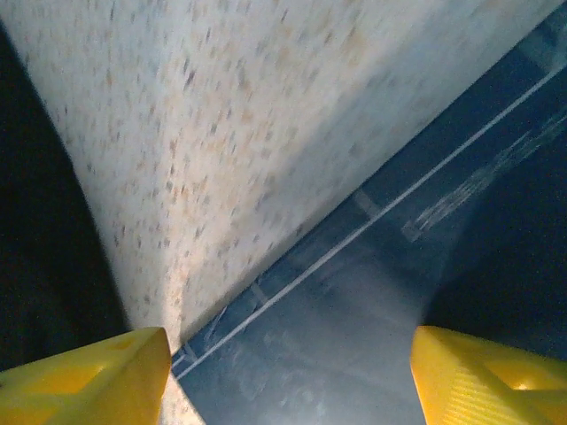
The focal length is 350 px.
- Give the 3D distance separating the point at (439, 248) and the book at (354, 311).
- approx 0.033 m
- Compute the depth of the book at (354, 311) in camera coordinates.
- The book at (354, 311) sits about 0.108 m away.
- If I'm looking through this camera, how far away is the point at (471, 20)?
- I'd say 0.081 m.
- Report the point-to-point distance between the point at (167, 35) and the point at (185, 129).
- Best guess: 0.033 m.
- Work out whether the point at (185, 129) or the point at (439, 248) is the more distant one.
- I think the point at (185, 129).
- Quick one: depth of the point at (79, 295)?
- Around 0.151 m.
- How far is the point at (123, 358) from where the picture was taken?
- The point at (123, 358) sits about 0.073 m away.
